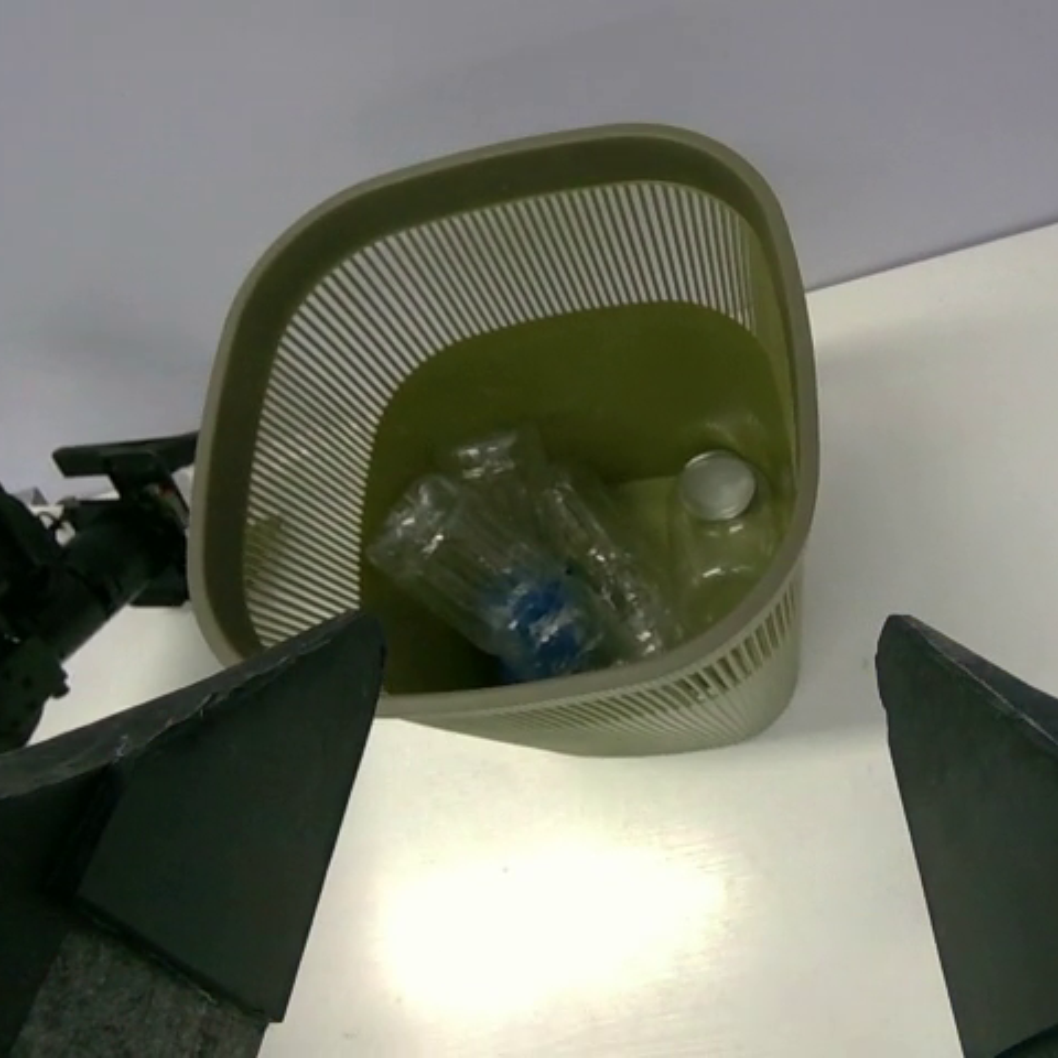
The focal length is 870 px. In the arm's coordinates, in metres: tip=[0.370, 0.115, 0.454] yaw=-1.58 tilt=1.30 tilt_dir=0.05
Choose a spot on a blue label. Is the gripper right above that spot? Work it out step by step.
Blue label: at (512, 591)
Going straight down, the gripper lands at: (822, 835)
Error right in the picture ≈ -0.157 m
Error up in the picture ≈ 0.127 m
Picture right, in the arm's axes = (cos(yaw), sin(yaw)) = (cos(-1.58), sin(-1.58)) = (-0.009, -1.000)
Picture up, in the arm's axes = (-sin(yaw), cos(yaw)) = (1.000, -0.009)
Move = error right · picture right + error up · picture up = -0.157 · (-0.009, -1.000) + 0.127 · (1.000, -0.009) = (0.128, 0.156) m
Goal = tip + move = (0.370, 0.115) + (0.128, 0.156) = (0.498, 0.271) m
Length of the move = √(0.128² + 0.156²) = 0.202 m
Lined up (within 0.02 m)? 0.202 ≥ 0.02, so no
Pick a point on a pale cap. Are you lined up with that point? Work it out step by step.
Pale cap: at (710, 486)
Going straight down, the gripper lands at: (822, 835)
Error right in the picture ≈ -0.055 m
Error up in the picture ≈ 0.223 m
Picture right, in the arm's axes = (cos(yaw), sin(yaw)) = (cos(-1.58), sin(-1.58)) = (-0.009, -1.000)
Picture up, in the arm's axes = (-sin(yaw), cos(yaw)) = (1.000, -0.009)
Move = error right · picture right + error up · picture up = -0.055 · (-0.009, -1.000) + 0.223 · (1.000, -0.009) = (0.223, 0.053) m
Goal = tip + move = (0.370, 0.115) + (0.223, 0.053) = (0.593, 0.168) m
Length of the move = √(0.223² + 0.053²) = 0.229 m
Lined up (within 0.02 m)? 0.229 ≥ 0.02, so no
